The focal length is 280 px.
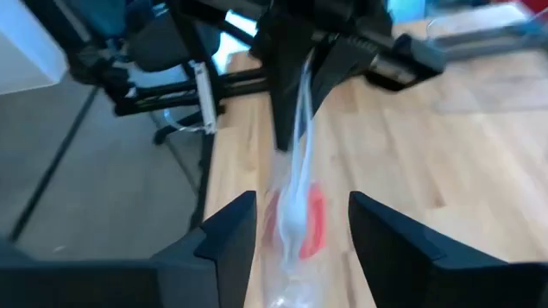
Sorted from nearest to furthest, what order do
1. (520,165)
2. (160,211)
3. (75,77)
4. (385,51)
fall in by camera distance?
1. (385,51)
2. (520,165)
3. (75,77)
4. (160,211)

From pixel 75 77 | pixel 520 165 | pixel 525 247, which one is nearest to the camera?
pixel 525 247

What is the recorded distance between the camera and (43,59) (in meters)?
2.388

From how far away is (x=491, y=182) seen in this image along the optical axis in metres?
0.441

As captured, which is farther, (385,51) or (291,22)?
(385,51)

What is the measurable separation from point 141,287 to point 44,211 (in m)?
2.060

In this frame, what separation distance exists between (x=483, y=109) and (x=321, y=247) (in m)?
0.414

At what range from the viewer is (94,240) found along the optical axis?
4.655 ft

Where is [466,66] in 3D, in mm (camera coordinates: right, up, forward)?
(424, 194, 604)

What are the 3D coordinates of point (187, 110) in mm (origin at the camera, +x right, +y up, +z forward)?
(-548, 274, 1787)

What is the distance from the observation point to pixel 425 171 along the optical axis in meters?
0.475

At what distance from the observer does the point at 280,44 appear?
16.7 centimetres

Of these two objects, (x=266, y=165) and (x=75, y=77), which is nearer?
(x=266, y=165)

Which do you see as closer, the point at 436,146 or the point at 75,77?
the point at 436,146

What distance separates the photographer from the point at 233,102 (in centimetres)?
68.0

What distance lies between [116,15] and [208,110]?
38.01 inches

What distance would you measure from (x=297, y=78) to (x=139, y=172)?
66.12 inches

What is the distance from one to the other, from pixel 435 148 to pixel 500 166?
0.327ft

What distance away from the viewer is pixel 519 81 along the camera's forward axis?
0.550m

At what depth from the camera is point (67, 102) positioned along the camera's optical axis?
7.455ft

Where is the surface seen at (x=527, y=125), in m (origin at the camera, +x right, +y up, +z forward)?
(0.454, 0.051, 0.488)

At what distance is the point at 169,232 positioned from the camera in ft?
4.457

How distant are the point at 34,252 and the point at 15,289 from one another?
1916 mm
